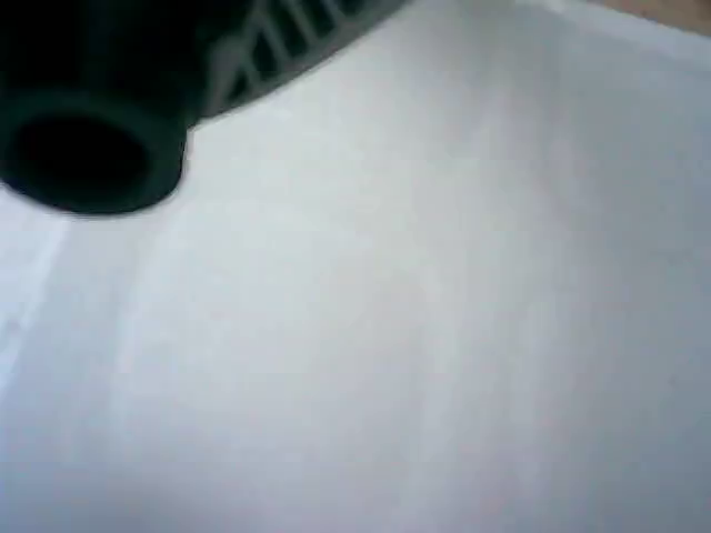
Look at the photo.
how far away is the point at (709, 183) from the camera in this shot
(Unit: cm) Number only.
19
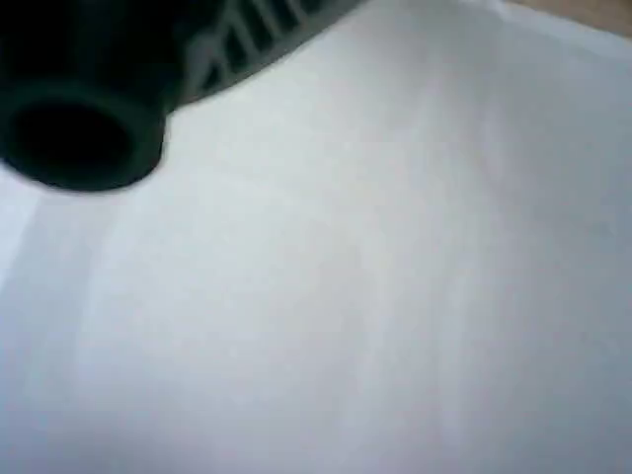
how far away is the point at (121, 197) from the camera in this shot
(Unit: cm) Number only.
21
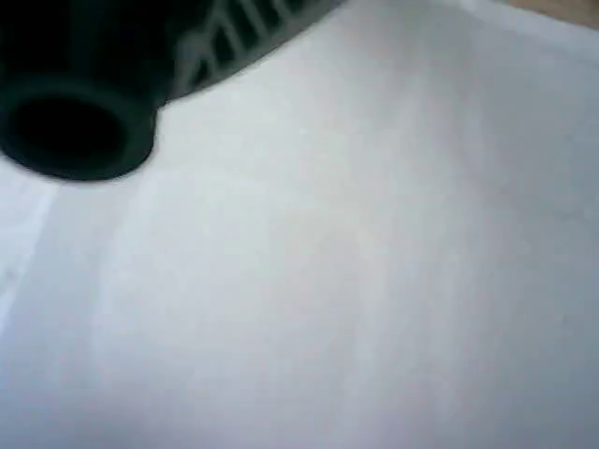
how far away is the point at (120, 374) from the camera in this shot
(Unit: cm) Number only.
25
